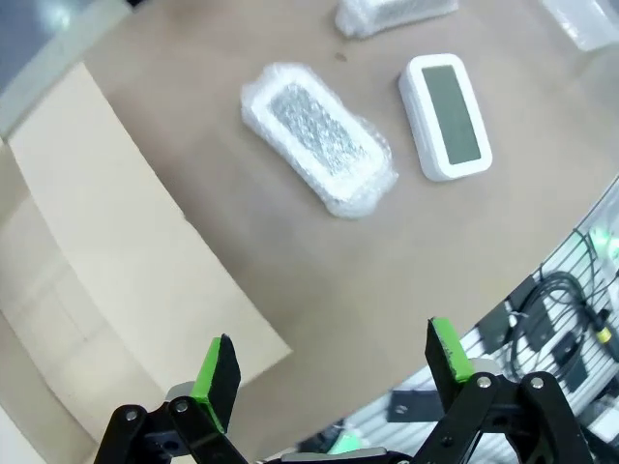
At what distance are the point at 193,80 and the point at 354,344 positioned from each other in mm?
319

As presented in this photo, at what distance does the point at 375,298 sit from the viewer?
1.140ft

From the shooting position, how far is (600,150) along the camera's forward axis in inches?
14.27

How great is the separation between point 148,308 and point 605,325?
2.501 feet

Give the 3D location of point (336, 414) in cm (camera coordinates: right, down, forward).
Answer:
(2.3, 18.5, 35.4)

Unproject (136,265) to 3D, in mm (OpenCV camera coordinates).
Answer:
(-139, 15, 249)

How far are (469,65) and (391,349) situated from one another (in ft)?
1.09

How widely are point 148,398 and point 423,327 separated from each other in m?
0.34

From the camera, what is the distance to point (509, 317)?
19.17 inches

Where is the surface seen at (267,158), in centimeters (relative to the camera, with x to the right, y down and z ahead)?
(-4.6, -8.6, 32.7)

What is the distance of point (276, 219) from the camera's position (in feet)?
1.09

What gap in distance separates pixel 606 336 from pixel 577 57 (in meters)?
0.53

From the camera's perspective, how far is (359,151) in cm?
29.7

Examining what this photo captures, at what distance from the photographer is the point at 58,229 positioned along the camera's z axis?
244 millimetres

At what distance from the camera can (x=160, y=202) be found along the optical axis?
25.0cm

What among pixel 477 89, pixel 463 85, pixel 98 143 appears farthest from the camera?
pixel 477 89

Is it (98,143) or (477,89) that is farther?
(477,89)

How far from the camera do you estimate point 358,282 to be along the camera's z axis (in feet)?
1.13

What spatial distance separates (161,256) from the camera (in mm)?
250

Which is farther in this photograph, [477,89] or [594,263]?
[594,263]

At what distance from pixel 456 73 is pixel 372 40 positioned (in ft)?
0.32

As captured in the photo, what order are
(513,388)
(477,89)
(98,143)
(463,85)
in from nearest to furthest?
(513,388)
(98,143)
(463,85)
(477,89)

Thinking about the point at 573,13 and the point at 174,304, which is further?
the point at 573,13
